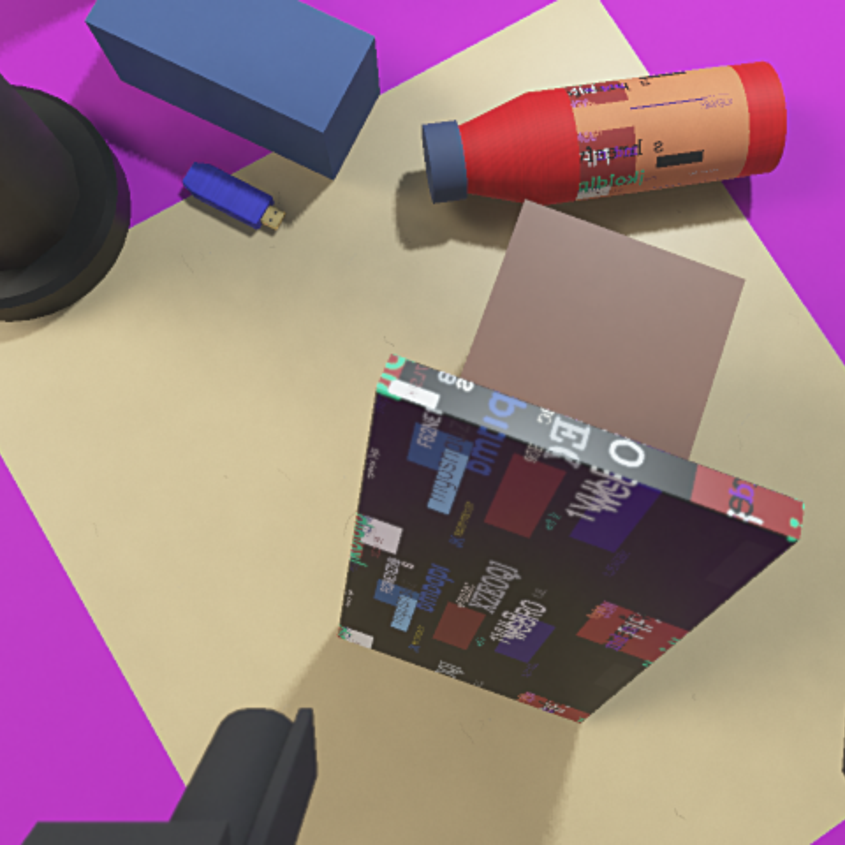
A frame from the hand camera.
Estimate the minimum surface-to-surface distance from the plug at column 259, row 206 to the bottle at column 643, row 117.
2.3 in
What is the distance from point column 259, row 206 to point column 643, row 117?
6.0 in
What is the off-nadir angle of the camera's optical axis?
9°
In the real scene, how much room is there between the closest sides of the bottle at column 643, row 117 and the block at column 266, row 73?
1.0 in
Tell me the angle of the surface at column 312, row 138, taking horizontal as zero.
89°
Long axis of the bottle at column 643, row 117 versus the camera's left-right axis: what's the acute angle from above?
9°
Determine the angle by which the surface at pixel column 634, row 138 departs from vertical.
64°
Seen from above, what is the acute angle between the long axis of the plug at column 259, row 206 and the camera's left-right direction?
28°
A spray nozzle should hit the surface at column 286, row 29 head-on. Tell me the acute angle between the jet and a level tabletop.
90°
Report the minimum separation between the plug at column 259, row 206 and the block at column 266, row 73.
0.7 in
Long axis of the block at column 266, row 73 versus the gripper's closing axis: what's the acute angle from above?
25°
